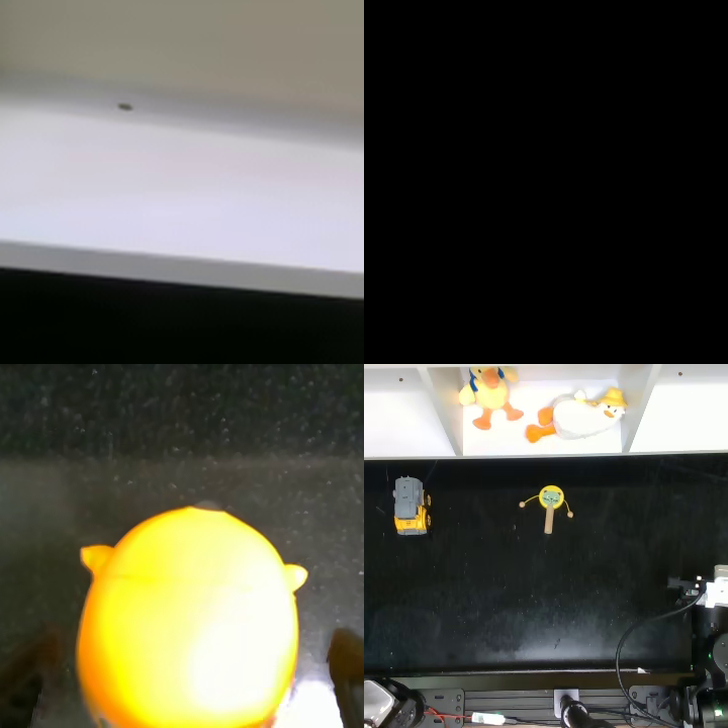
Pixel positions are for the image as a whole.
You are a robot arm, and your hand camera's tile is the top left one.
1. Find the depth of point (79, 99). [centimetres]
46.9 centimetres
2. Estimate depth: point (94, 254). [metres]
0.323 metres
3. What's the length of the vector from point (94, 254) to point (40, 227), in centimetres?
2.6 centimetres
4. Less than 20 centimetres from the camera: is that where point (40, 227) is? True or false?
false
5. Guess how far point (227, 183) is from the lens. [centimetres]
39.6 centimetres
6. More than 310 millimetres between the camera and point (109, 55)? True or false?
true
